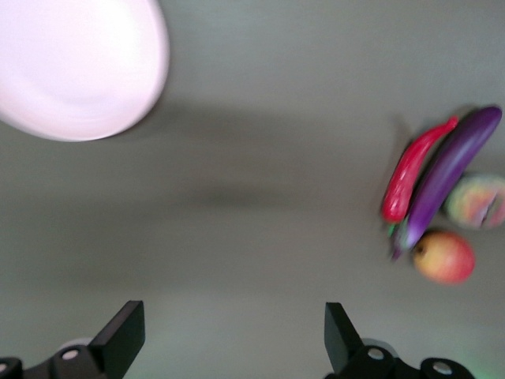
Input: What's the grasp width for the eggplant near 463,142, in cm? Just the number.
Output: 4.0
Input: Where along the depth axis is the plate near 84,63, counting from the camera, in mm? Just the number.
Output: 329
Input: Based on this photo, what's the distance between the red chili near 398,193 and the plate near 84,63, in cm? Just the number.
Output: 42.0
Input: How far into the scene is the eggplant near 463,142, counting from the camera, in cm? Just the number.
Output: 39.0
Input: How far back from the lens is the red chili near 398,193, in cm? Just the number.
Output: 42.2
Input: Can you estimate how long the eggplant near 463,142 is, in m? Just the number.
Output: 0.225
